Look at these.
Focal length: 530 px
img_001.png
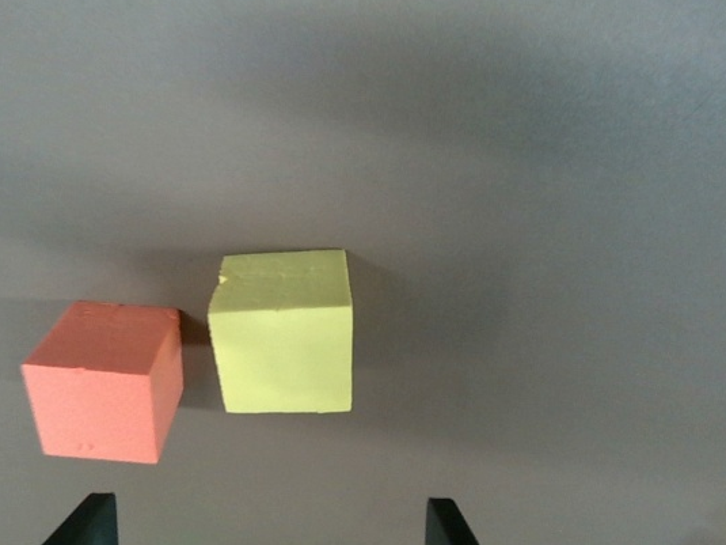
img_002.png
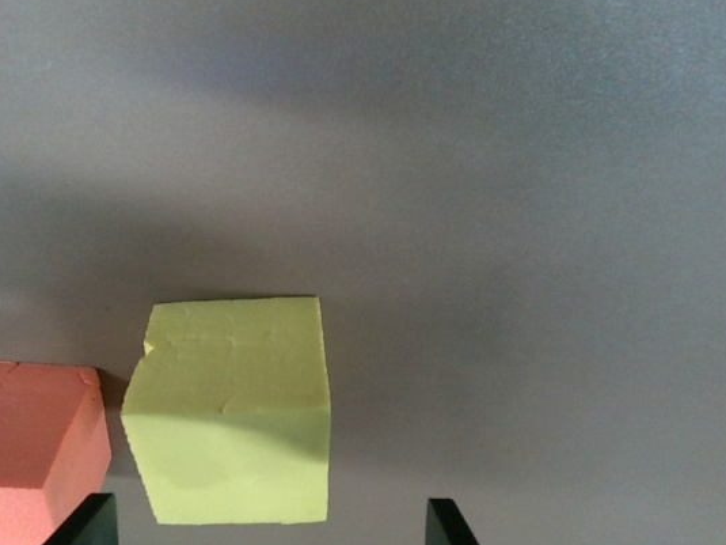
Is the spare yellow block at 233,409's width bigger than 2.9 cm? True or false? True
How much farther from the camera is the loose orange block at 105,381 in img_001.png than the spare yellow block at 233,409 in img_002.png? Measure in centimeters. 9.0
